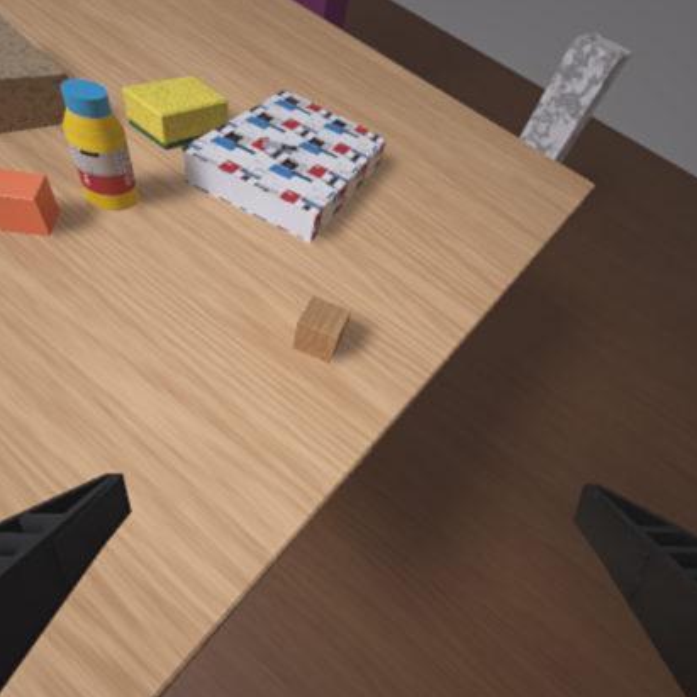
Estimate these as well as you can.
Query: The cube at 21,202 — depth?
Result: 33 centimetres.
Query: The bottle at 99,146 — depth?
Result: 35 centimetres.
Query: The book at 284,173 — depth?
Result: 43 centimetres.
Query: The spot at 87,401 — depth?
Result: 27 centimetres.
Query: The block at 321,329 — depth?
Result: 31 centimetres.
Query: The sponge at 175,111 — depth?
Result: 45 centimetres.
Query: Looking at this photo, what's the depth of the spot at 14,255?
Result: 33 centimetres.
